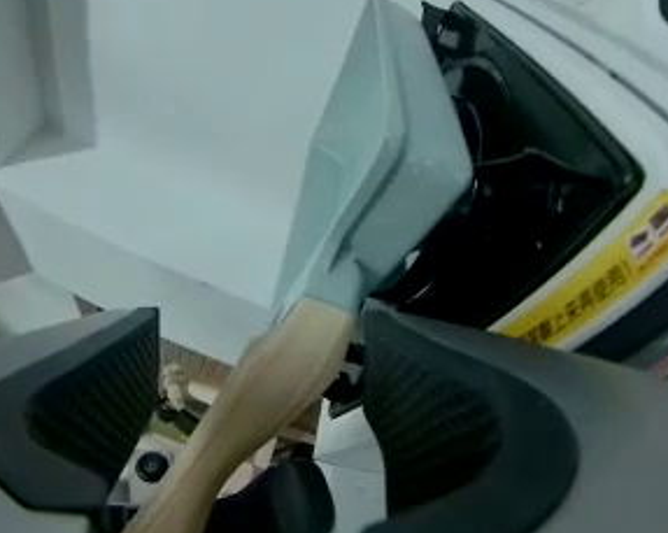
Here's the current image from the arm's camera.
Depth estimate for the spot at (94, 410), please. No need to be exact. Maybe 0.07 meters.
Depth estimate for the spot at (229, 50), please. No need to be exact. Maybe 0.41 meters.
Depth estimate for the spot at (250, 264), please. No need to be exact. Maybe 0.62 meters.
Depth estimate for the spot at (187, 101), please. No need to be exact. Maybe 0.48 meters.
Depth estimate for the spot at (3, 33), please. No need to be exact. Maybe 0.33 meters.
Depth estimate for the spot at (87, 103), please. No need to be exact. Maybe 0.51 meters.
